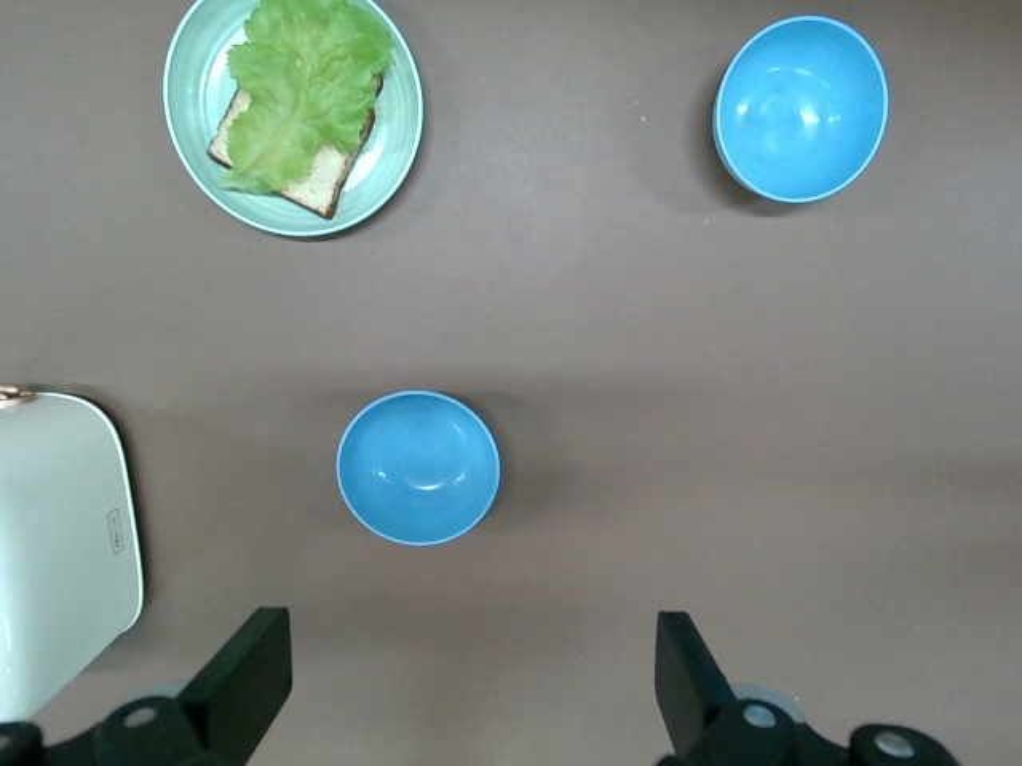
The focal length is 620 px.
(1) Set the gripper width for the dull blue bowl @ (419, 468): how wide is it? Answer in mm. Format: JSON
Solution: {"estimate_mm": 136}
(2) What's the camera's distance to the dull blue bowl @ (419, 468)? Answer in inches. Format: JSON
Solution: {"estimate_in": 22.0}
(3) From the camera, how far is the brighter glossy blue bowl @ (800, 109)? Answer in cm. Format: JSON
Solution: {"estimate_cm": 50.5}
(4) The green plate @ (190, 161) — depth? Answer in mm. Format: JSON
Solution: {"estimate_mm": 481}
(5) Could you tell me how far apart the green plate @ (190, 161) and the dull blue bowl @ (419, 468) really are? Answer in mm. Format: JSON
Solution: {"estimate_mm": 310}
